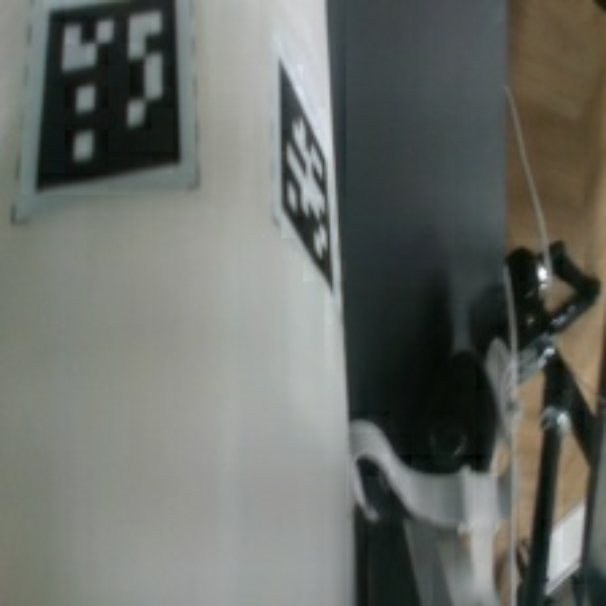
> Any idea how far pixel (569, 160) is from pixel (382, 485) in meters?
1.246 metres
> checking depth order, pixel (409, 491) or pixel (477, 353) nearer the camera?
pixel (409, 491)
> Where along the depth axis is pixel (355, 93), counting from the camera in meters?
Roughly 0.366 metres from the viewpoint.
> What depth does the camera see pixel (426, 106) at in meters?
The camera is 0.386 metres from pixel (426, 106).
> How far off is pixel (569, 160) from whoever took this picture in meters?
1.376 metres.
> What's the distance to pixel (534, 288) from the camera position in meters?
Somewhere near 0.526 metres.
